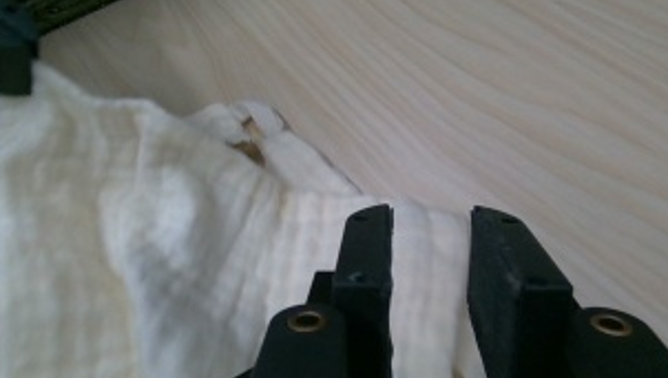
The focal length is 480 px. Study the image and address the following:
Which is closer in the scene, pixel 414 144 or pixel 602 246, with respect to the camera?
pixel 602 246

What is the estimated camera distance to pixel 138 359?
159 millimetres

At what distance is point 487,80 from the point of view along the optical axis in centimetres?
21.9

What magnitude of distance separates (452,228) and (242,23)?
179 millimetres

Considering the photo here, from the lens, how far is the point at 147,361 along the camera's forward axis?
147mm

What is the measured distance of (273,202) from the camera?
0.193 meters

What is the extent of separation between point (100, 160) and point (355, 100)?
0.109 metres

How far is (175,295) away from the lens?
163 millimetres

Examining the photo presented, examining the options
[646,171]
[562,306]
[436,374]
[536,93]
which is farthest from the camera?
[536,93]

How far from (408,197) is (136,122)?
4.35 inches

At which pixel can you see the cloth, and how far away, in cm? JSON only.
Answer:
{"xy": [136, 233], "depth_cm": 18.1}

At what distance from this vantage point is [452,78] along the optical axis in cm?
22.5

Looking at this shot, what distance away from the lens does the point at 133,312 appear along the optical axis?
0.564 feet

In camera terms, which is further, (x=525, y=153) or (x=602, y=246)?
(x=525, y=153)

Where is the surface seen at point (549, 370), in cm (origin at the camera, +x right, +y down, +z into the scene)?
(3.3, 2.8, 6.9)

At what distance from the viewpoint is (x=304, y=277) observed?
17.4cm

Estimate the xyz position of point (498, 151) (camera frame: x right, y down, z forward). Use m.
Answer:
(0.069, -0.016, 0.195)

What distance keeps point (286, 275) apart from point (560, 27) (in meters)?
0.179
